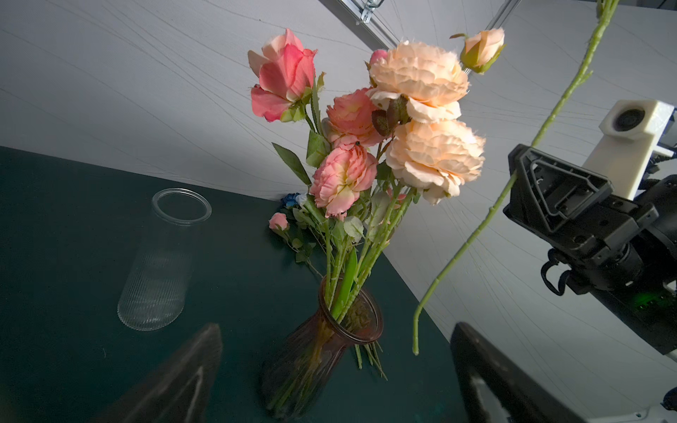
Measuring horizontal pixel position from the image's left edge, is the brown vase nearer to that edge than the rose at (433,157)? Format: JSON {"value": "yes"}
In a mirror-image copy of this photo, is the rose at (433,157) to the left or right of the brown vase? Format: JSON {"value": "left"}
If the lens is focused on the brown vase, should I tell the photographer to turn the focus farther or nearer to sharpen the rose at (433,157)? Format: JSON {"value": "nearer"}
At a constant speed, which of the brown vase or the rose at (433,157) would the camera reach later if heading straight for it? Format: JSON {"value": "the brown vase"}
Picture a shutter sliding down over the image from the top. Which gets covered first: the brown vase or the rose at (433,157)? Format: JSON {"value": "the rose"}
